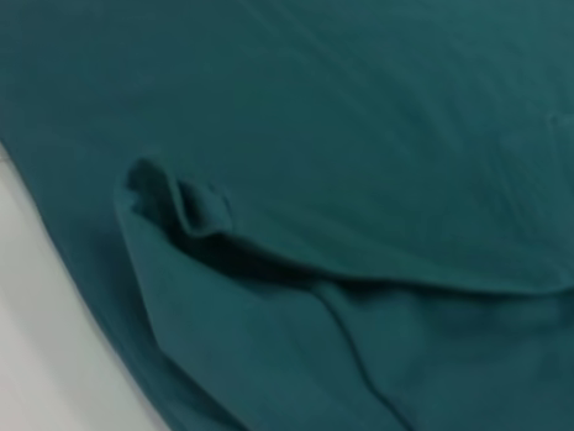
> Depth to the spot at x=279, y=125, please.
35.6 centimetres.
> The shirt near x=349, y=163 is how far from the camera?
34.1 centimetres.
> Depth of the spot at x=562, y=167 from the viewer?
35.7 centimetres.
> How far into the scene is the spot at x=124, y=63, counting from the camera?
37.9 centimetres.
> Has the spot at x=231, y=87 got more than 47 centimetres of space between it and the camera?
Nope.
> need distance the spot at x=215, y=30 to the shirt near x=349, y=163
12.5 centimetres.
